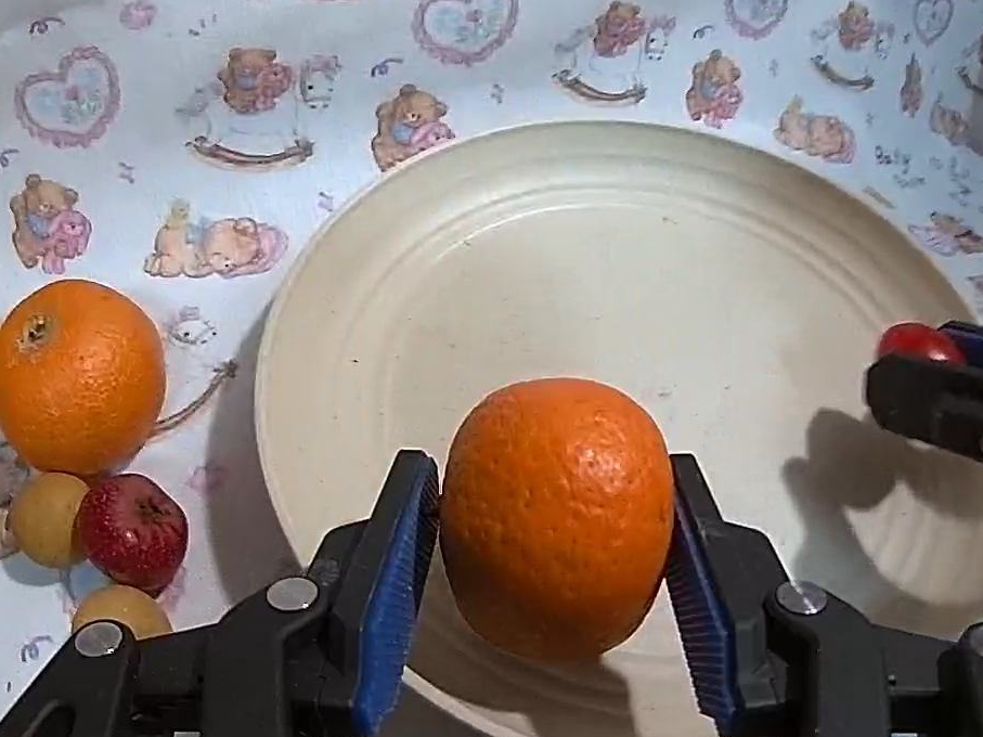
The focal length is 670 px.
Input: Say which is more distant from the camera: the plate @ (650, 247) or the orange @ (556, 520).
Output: the plate
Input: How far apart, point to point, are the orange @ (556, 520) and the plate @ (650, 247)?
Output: 0.133 metres
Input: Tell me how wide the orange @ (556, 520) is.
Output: 0.035 metres
